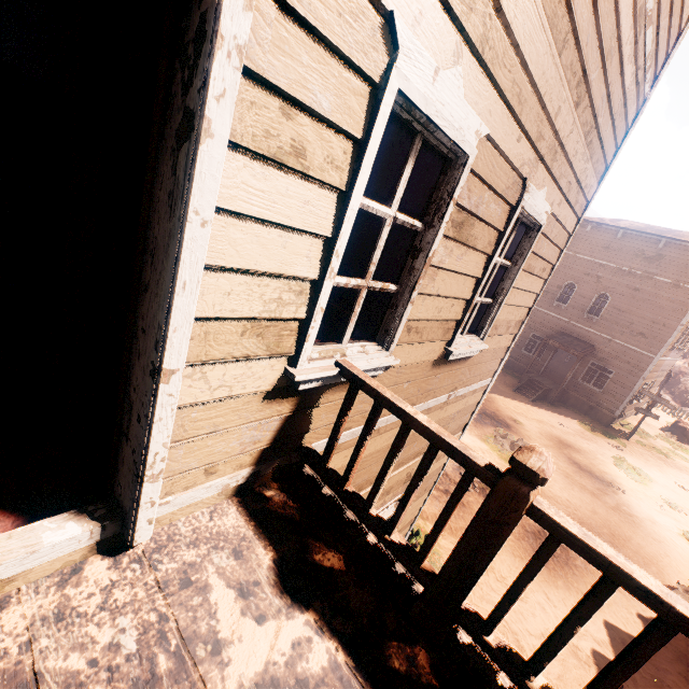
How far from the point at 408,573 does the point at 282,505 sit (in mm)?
842

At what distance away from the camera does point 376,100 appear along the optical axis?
4.81 ft

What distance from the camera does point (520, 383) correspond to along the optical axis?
72.4 feet

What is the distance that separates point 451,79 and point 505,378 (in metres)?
24.3

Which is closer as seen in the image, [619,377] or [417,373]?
[417,373]

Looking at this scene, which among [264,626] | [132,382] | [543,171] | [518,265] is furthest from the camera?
[518,265]

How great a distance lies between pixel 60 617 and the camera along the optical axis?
1336mm

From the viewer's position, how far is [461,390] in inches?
178

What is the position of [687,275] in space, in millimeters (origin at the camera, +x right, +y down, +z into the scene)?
(18522, -3751, 18609)

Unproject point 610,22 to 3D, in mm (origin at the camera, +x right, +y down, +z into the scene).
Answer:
(2029, -2455, 2623)

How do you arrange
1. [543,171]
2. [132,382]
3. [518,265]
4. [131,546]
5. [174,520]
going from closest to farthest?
[132,382] < [131,546] < [174,520] < [543,171] < [518,265]

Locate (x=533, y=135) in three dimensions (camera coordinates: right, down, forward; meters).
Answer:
(1.42, -1.57, 2.59)

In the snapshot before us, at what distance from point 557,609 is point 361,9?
1122 cm

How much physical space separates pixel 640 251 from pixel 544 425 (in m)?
12.0

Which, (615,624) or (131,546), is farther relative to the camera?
(615,624)

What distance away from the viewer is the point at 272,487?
89.0 inches

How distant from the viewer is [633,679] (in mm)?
7160

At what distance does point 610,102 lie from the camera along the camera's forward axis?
3.39m

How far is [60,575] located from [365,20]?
2.53m

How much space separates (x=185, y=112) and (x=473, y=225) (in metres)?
2.18

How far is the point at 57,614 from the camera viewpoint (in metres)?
1.34

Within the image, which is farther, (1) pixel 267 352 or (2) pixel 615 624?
(2) pixel 615 624

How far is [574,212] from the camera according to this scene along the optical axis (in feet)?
14.2
